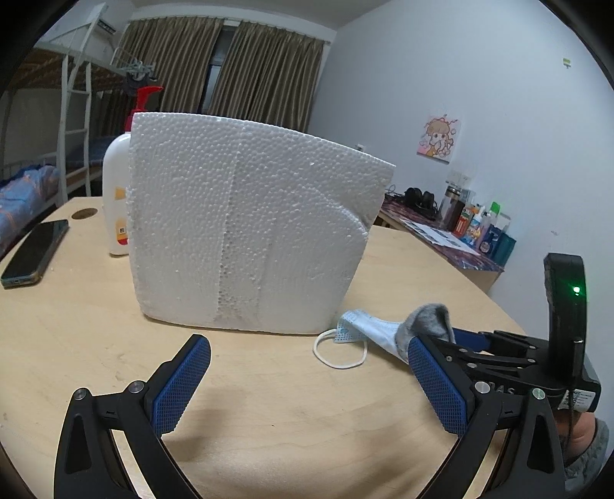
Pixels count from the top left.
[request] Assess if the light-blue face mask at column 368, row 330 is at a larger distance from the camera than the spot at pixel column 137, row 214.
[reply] yes
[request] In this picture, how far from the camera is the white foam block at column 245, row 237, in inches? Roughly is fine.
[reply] It's 6 inches away.
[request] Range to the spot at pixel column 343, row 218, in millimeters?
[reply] Estimated at 154 millimeters.
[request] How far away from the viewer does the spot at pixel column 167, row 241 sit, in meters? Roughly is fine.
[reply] 0.13 meters or so.
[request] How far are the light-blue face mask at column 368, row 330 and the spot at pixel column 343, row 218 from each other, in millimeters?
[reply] Looks like 101 millimeters.
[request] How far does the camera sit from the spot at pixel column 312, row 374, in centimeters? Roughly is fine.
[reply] Roughly 17 centimeters from the viewpoint.
